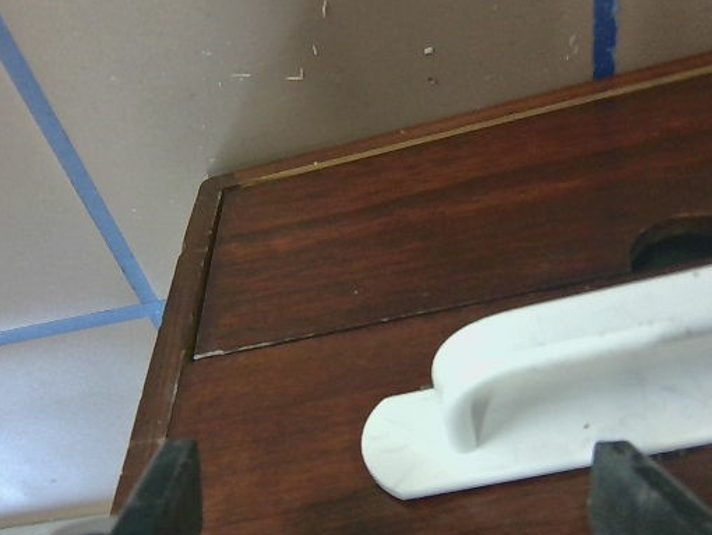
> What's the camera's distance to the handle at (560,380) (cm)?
15.9 centimeters
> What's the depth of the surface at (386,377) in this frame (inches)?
7.5 inches
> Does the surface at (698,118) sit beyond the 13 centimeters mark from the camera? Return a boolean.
True
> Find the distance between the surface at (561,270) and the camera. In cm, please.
20.6 centimeters
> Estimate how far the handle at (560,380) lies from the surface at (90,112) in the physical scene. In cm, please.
22.7 centimeters
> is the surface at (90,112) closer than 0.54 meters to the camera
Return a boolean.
True
